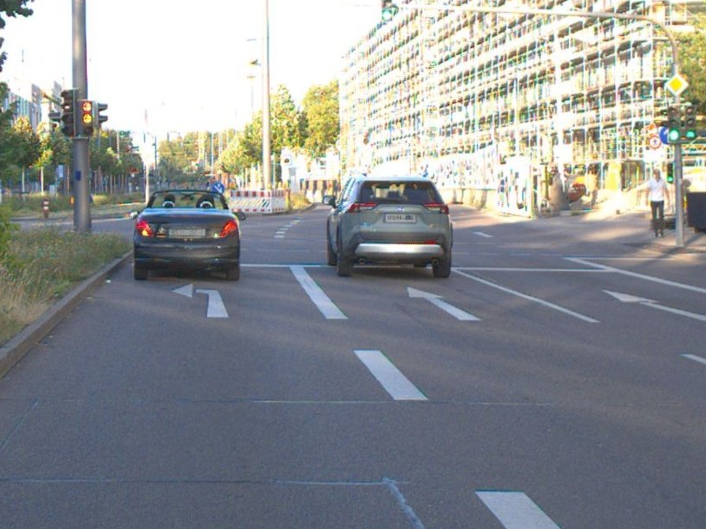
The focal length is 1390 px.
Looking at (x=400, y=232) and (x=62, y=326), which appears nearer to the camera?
(x=62, y=326)

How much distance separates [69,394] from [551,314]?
8.32 m

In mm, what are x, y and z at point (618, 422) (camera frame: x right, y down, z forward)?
(1738, 984, 9403)

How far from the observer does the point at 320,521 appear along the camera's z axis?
6.45 metres

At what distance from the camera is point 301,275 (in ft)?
75.5

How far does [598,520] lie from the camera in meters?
6.64

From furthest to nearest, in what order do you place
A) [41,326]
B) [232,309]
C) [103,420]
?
1. [232,309]
2. [41,326]
3. [103,420]

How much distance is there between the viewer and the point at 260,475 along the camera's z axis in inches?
293

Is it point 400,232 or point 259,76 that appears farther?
point 259,76

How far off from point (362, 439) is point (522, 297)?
11.5 metres

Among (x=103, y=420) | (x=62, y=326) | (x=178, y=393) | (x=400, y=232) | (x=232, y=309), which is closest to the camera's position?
(x=103, y=420)

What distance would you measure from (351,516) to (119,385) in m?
4.32

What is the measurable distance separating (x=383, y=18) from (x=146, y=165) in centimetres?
3013

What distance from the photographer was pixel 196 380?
10827 millimetres

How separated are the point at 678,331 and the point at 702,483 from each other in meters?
8.07

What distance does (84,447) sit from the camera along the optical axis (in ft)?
26.5

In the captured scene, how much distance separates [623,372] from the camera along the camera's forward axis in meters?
11.9

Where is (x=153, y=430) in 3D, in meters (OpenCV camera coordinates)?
(-1.26, 1.00, 8.70)

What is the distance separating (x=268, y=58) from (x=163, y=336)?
48.2 meters

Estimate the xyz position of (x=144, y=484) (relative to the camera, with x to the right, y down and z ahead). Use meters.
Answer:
(-1.07, 1.08, 7.11)

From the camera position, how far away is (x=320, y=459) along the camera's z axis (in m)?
7.97

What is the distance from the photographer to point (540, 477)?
24.7 feet

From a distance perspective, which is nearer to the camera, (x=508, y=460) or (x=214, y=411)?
(x=508, y=460)
